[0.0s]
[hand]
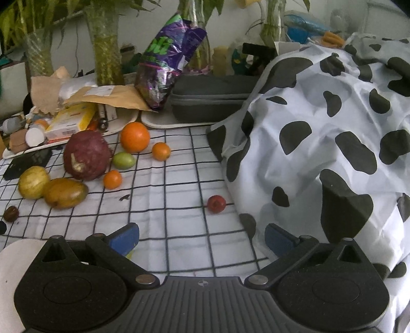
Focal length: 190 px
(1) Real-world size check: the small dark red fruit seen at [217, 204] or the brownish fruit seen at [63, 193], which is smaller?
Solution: the small dark red fruit
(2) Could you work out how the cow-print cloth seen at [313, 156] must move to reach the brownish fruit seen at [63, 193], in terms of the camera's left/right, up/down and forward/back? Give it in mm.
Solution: 324 millimetres left / 47 millimetres down / 3 millimetres forward
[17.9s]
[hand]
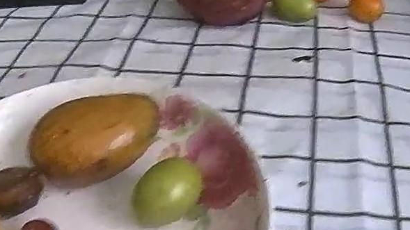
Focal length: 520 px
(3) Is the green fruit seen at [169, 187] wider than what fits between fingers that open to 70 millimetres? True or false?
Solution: false
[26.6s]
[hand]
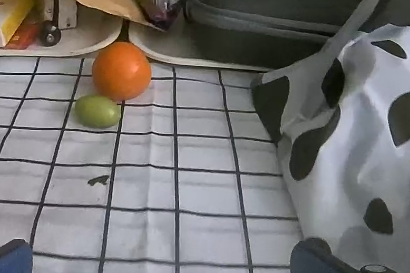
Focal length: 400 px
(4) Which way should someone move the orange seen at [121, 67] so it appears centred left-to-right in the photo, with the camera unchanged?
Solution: right
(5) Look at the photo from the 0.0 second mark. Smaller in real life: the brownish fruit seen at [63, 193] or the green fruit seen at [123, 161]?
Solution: the green fruit
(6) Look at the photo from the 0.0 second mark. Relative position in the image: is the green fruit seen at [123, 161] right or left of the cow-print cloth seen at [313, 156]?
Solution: left
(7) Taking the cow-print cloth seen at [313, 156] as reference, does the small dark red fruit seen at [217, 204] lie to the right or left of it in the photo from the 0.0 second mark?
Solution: left
